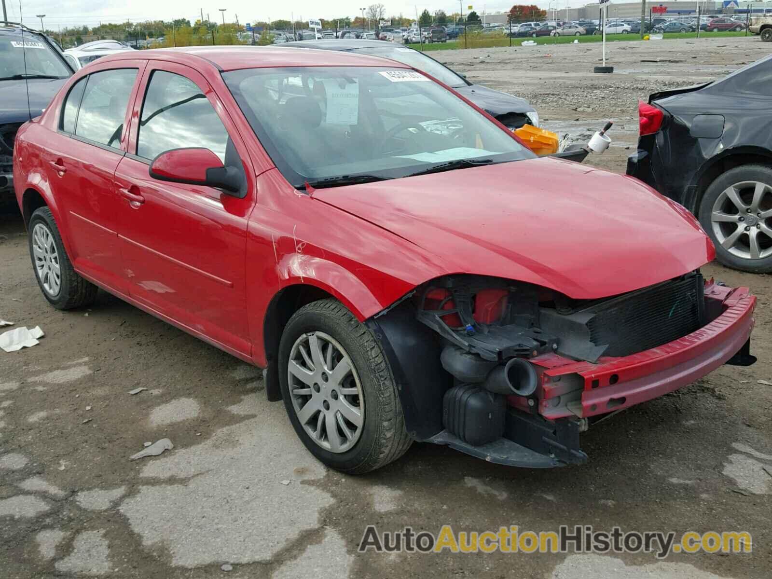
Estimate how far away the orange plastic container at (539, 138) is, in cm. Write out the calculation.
Opposite edges: (513, 132), (559, 146)
Actual span: about 35.0 cm
Span in the image = sqrt((559 - 513)^2 + (146 - 132)^2) = 48 px
Focal length: about 820 px
Depth = focal length * actual span / span in the image = 820 * 35.0 / 48 = 597.9 cm
